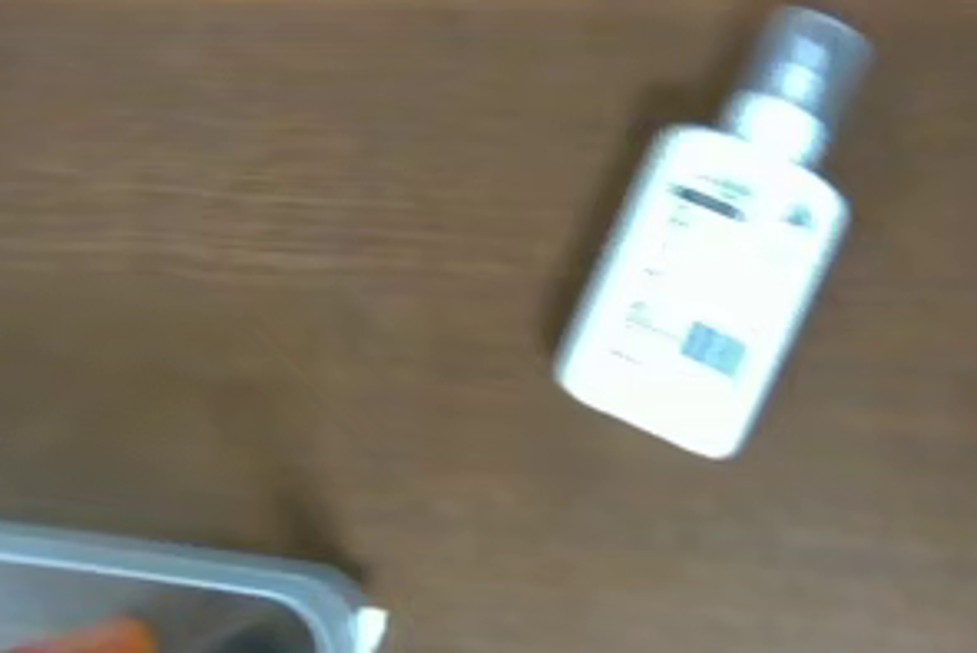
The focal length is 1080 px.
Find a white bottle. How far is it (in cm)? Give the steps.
Pixel: (726, 233)
Endpoints: (641, 425), (824, 17)
Size in the image = √((824 - 641)² + (425 - 17)²) = 447 px
Real size ≈ 15.0 cm
Distance = focal length · real size / size in the image = 1080 · 15.0 / 447 = 36.2 cm
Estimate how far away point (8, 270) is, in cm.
41.0
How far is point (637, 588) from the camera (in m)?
0.38
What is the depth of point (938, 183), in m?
0.36
